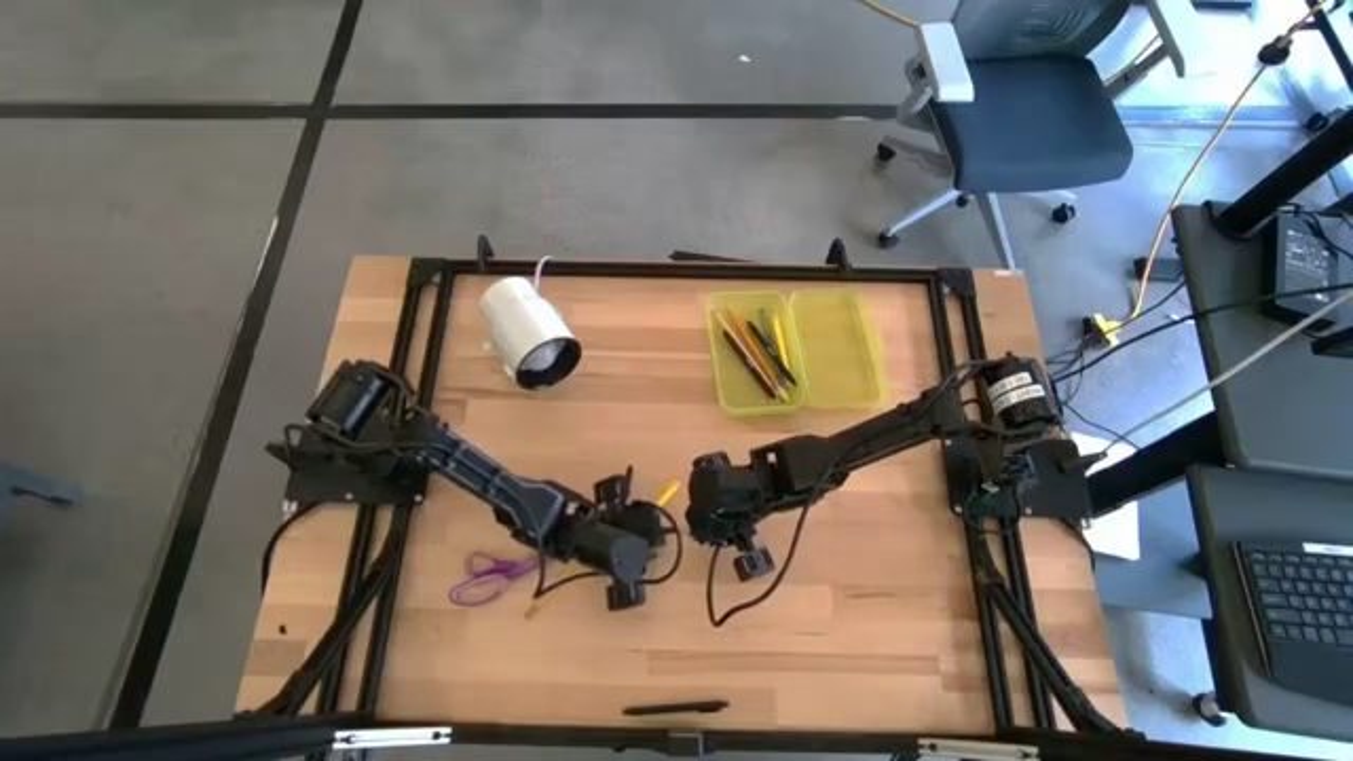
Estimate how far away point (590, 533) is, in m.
0.812
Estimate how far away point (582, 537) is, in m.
0.814
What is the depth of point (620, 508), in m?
0.968
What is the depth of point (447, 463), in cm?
70.4
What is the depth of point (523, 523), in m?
0.776
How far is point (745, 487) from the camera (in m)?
0.814
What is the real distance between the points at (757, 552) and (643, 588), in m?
0.162
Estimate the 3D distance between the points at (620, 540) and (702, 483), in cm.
12.1
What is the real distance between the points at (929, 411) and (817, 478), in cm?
15.1
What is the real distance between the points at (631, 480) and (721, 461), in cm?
13.3
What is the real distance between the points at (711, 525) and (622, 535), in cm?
13.6
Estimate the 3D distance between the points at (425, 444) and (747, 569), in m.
0.450
